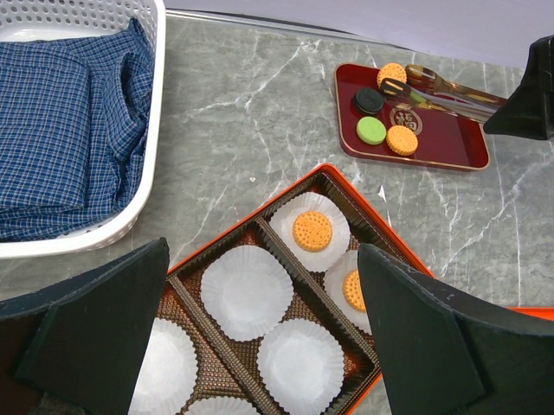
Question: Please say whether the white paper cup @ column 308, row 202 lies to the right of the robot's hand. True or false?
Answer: true

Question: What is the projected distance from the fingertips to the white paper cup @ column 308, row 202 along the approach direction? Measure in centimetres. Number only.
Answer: 18.8

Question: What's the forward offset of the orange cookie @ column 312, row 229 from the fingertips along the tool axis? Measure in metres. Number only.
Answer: 0.155

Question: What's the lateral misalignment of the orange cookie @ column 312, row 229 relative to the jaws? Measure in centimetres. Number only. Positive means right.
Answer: 4.7

